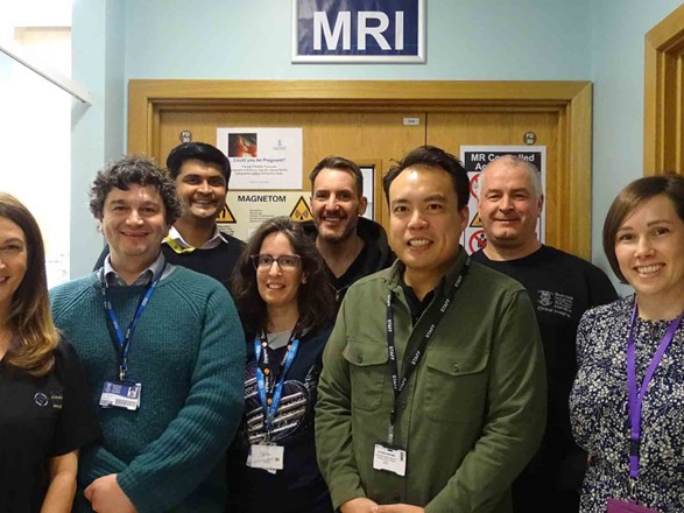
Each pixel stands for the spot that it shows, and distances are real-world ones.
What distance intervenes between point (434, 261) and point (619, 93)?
1.56 meters

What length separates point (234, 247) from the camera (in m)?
2.51

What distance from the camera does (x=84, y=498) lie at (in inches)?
65.0

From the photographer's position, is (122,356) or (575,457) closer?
(122,356)

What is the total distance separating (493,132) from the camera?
3.16m

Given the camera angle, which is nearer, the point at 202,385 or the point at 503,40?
the point at 202,385

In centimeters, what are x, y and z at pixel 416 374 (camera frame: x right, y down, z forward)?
(20, 31, 165)

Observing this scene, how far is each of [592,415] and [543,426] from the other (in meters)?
0.12

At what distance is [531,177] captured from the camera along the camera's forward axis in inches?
87.2

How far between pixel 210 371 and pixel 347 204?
97cm

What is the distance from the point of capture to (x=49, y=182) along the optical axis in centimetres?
334

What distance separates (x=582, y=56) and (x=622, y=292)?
1.20 meters

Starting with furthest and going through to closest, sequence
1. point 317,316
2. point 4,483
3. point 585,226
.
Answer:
point 585,226 → point 317,316 → point 4,483

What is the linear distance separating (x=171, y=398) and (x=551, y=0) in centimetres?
258

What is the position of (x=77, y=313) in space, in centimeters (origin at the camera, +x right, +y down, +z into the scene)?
(-76, 16, 177)

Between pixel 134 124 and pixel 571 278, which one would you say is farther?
pixel 134 124

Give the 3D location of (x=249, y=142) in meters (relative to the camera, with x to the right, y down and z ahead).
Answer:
(-0.47, -0.58, 3.15)

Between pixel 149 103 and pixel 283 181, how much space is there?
77 cm

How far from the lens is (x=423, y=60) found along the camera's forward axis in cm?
304

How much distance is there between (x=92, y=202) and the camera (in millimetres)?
1880

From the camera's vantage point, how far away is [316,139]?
3156 mm

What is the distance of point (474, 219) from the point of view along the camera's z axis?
10.3 feet

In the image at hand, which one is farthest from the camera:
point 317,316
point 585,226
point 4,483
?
point 585,226
